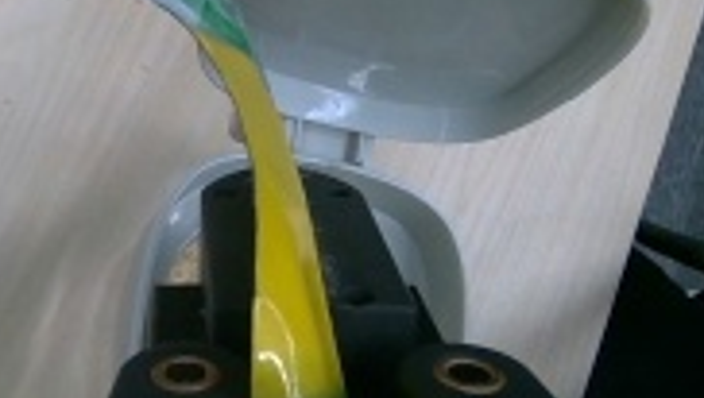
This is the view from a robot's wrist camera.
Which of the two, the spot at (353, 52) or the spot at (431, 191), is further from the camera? spot at (431, 191)
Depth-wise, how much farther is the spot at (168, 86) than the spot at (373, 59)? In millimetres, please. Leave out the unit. 112
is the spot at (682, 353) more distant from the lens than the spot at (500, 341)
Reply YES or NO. YES
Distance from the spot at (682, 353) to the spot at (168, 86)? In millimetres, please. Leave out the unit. 297
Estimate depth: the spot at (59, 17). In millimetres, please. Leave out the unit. 288
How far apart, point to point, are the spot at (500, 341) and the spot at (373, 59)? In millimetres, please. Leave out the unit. 161
